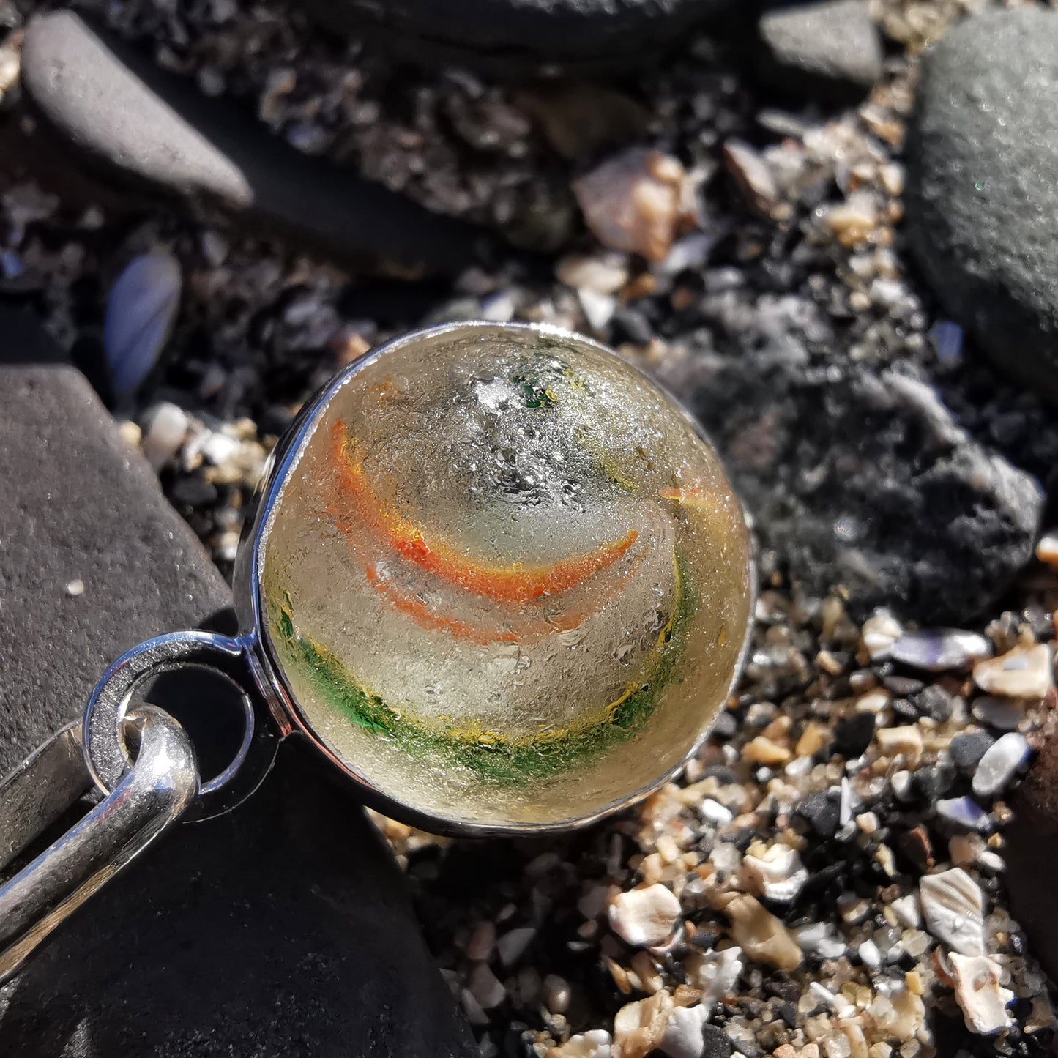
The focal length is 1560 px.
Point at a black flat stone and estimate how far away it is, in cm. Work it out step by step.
Location: (211, 154)
Opposite edges: (24, 68), (466, 264)
Apparent size = √((466 - 24)² + (264 - 68)²) = 484 px
True size ≈ 1.8 cm
Distance from the camera = focal length · true size / apparent size = 1560 · 1.8 / 484 = 5.8 cm
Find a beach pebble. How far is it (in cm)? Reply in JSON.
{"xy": [140, 318], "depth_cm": 5.9}
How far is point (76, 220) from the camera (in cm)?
6.0
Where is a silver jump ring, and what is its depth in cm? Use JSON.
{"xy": [166, 660], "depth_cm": 4.7}
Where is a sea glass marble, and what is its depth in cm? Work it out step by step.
Location: (504, 579)
Opposite edges: (411, 337), (594, 816)
Apparent size = √((594 - 411)² + (816 - 337)²) = 513 px
True size ≈ 1.5 cm
Distance from the camera = focal length · true size / apparent size = 1560 · 1.5 / 513 = 4.6 cm
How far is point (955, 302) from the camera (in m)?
0.058
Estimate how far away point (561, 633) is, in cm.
4.5
